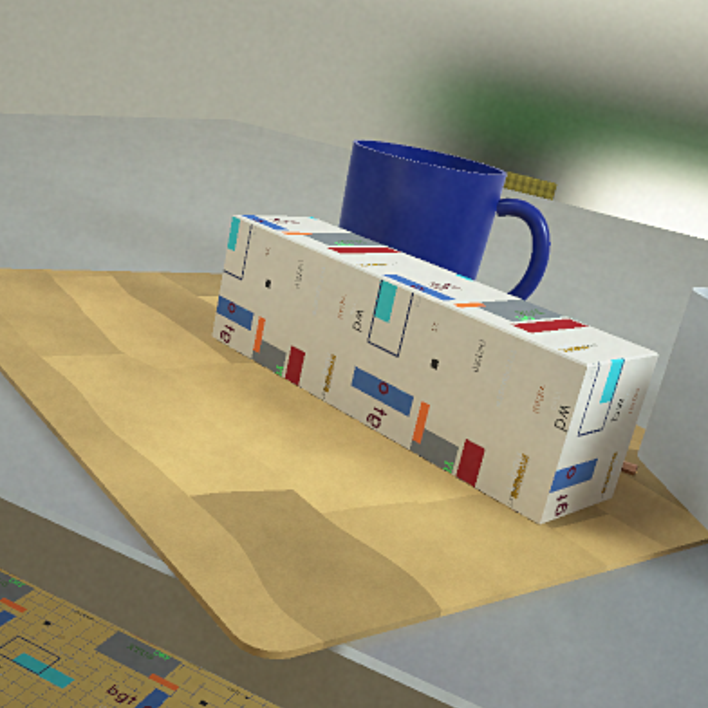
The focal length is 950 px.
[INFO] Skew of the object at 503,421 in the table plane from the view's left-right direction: 45 deg
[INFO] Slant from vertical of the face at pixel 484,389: 0 deg
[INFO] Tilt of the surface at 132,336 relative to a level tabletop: 0 deg
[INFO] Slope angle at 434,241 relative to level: 88 deg
